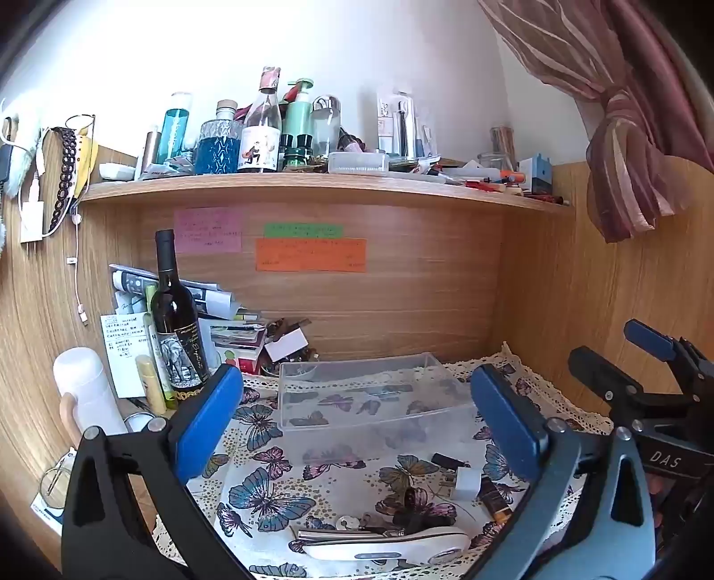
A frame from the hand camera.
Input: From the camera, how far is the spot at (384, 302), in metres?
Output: 0.557
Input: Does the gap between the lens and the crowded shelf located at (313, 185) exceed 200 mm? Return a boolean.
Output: True
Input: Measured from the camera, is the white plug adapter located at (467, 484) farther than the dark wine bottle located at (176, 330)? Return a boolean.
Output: False
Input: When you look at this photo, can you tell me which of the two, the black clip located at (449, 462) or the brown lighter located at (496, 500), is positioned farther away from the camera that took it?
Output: black clip
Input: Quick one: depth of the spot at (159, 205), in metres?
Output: 0.419
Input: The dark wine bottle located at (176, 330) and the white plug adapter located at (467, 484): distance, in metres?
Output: 0.399
